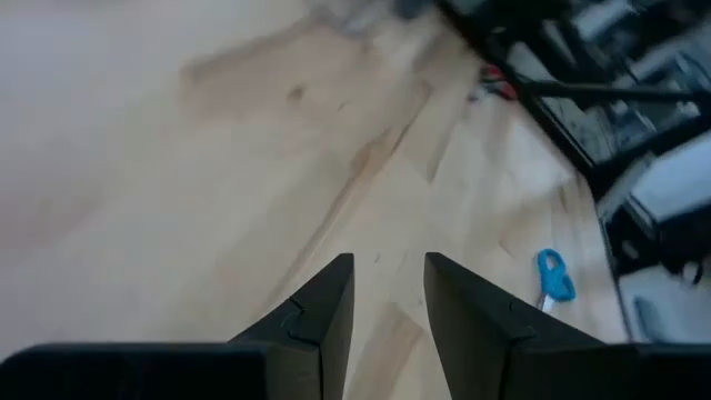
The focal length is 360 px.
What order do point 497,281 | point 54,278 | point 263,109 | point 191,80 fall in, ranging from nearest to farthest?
point 54,278, point 191,80, point 263,109, point 497,281

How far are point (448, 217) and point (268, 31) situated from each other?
7.95 inches

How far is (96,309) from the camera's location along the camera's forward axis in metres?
0.12

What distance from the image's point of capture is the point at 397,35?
0.43 metres

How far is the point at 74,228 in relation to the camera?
0.13 m

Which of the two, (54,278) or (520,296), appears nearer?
(54,278)

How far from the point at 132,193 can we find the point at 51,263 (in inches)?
1.53

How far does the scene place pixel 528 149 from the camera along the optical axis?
53.7 centimetres

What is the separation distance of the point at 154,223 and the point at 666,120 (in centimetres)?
77.3

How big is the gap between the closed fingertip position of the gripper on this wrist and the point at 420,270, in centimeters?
13.9

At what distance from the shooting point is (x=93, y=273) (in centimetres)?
12.9

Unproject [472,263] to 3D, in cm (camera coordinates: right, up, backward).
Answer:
(9.1, -4.8, -28.7)

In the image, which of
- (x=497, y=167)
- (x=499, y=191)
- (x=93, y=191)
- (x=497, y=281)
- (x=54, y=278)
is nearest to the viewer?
(x=54, y=278)

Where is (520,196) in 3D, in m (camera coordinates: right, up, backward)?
(0.191, 0.009, -0.423)

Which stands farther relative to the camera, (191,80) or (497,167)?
(497,167)

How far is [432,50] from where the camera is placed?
48.2 cm

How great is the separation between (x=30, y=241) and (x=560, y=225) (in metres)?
0.51

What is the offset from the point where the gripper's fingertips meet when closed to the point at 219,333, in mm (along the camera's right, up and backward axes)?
(-67, -34, -36)

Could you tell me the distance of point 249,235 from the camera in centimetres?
17.6

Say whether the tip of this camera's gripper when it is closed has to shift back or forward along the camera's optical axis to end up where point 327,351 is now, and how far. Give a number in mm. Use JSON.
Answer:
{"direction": "back", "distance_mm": 48}

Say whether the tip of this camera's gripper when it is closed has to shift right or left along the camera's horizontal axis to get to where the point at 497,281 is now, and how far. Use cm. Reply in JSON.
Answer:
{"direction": "right", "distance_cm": 10.5}

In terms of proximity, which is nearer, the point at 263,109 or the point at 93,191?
the point at 93,191

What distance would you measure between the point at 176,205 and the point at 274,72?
0.13 meters

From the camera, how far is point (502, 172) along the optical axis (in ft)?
1.39

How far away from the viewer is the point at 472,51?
1.987ft

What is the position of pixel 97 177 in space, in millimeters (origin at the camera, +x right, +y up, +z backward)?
(-106, 11, -145)

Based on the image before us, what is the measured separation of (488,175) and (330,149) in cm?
21.8
